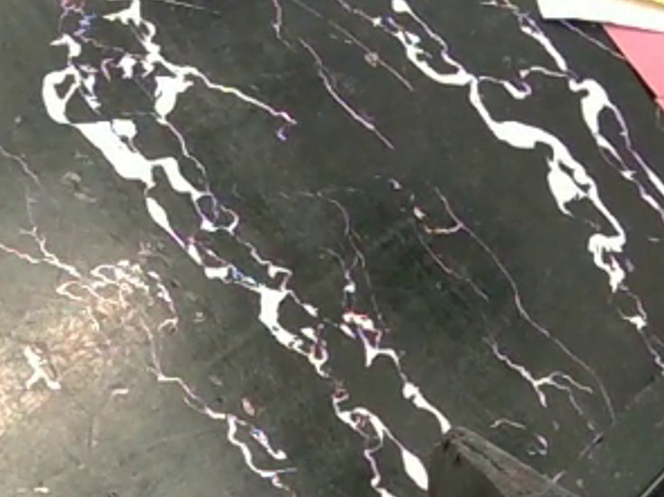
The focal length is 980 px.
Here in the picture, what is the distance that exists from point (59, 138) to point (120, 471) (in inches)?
4.47

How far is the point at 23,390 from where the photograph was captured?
28.0cm

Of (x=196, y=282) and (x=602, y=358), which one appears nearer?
(x=196, y=282)

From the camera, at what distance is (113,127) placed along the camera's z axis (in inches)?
13.00

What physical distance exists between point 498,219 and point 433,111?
0.162ft

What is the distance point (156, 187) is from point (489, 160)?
13.7 cm

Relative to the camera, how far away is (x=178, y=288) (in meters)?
0.315

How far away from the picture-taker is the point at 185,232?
1.065ft

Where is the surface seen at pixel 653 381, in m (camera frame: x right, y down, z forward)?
(0.120, 0.051, 0.381)

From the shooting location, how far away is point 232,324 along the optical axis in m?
0.318

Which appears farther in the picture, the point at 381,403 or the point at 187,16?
the point at 187,16

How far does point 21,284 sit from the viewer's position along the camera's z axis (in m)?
0.294

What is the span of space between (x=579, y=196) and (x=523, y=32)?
77mm

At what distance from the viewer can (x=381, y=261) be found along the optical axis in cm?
35.2

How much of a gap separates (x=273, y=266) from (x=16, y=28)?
0.120 meters

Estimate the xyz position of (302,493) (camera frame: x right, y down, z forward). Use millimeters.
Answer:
(-10, 78, 304)

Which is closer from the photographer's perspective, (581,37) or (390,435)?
(390,435)

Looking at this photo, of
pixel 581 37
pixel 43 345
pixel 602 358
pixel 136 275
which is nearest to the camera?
pixel 43 345

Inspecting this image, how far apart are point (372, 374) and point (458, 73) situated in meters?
0.139

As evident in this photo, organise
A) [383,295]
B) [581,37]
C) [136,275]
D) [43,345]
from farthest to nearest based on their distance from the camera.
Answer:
[581,37], [383,295], [136,275], [43,345]

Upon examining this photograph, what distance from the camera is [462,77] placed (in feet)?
1.328

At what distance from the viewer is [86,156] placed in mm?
321

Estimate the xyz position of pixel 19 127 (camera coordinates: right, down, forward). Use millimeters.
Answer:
(-104, -40, 315)
